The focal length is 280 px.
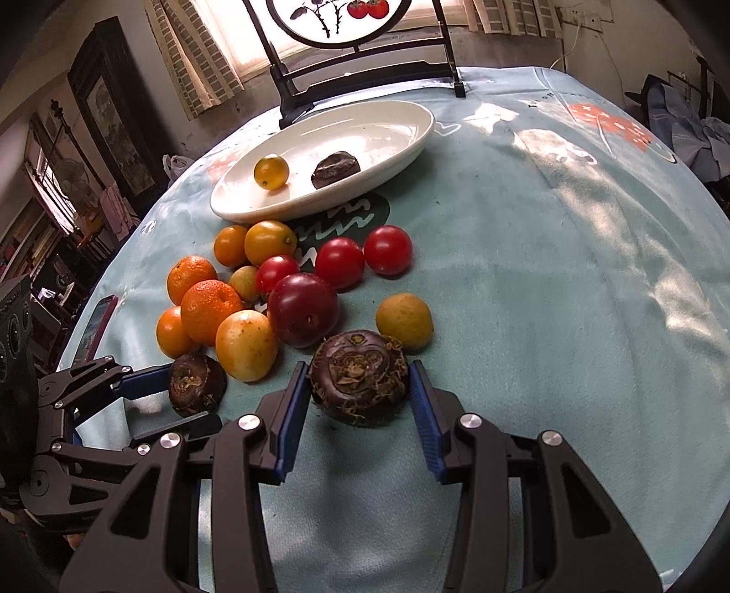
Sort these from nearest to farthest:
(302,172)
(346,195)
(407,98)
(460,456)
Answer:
(460,456) → (346,195) → (302,172) → (407,98)

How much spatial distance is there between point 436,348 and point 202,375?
5.20 inches

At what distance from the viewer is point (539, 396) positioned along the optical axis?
97 millimetres

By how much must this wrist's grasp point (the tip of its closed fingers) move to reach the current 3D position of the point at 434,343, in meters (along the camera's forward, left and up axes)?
(0.002, -0.034, 0.015)

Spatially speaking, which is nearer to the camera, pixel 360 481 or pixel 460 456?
pixel 460 456

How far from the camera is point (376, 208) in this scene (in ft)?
0.69

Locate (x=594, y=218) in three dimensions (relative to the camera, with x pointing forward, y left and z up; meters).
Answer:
(0.136, -0.158, 0.054)

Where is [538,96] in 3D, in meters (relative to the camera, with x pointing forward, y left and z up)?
(0.281, -0.271, 0.309)

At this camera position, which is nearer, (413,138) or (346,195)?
(346,195)

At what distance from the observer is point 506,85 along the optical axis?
0.34 meters

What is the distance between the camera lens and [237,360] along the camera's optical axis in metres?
0.13

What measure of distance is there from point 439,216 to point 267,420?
0.541ft

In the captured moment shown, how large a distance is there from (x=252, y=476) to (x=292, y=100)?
0.64 metres

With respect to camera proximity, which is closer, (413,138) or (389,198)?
(389,198)

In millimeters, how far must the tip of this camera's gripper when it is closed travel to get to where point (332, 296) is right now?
42

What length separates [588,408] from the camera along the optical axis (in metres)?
0.08

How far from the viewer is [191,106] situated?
2.814 ft

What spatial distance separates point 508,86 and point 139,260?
0.68 metres

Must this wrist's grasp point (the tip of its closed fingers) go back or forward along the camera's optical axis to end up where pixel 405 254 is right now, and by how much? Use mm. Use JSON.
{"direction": "forward", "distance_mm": 27}

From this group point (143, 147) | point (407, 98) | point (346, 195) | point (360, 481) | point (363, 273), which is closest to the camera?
point (360, 481)

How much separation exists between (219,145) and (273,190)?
471 millimetres

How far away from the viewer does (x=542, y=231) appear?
0.15 meters

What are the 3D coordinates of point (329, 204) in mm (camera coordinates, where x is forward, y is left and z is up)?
(203, 25, 71)

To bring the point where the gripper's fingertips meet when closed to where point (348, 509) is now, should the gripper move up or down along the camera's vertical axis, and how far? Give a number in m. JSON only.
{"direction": "down", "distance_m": 0.052}

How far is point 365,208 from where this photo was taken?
21.4cm

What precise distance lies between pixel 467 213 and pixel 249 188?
10.01 inches

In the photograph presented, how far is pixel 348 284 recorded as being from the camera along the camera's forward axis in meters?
0.17
